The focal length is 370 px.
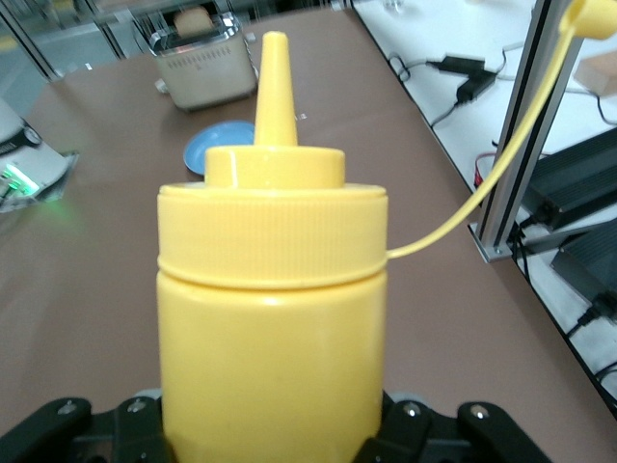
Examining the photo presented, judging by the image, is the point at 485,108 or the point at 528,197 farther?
the point at 485,108

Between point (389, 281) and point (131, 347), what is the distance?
457 mm

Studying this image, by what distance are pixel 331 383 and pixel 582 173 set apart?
0.74m

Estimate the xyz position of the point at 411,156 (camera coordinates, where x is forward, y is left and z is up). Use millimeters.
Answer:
(820, -220, 168)

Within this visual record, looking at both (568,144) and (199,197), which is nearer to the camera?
(199,197)

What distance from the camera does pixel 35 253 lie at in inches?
32.53

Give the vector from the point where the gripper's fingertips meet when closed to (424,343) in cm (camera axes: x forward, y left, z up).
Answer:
(39.3, -18.1, -10.6)

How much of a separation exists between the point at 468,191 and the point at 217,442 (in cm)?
73.8

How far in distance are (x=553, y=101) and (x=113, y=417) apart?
19.53 inches

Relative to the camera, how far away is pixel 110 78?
1349mm

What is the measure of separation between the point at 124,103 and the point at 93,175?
35.0cm

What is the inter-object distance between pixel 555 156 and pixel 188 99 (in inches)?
36.05

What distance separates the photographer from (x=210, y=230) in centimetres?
7.4

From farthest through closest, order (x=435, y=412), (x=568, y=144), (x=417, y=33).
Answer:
(x=417, y=33)
(x=568, y=144)
(x=435, y=412)

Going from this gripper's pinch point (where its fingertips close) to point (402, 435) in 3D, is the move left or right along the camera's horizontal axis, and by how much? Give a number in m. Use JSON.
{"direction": "right", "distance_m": 0.035}

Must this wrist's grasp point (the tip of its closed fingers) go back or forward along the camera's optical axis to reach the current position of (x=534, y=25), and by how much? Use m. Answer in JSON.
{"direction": "forward", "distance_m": 0.220}

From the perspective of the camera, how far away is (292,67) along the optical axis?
116.6 centimetres

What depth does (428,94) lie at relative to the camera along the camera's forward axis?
958 millimetres

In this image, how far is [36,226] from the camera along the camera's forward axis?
2.905 feet

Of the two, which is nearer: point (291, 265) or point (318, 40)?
point (291, 265)

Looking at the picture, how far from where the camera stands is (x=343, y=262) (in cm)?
7.8

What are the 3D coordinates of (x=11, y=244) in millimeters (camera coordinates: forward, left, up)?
(856, 696, -26)

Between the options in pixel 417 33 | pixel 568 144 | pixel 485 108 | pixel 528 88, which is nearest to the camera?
pixel 528 88

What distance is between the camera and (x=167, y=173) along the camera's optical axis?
36.58 inches

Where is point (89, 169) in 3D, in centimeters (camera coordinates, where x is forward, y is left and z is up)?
(100.0, 60.0, 17.3)

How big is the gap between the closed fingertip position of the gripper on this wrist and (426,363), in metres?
0.43

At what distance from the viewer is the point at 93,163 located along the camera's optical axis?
1013mm
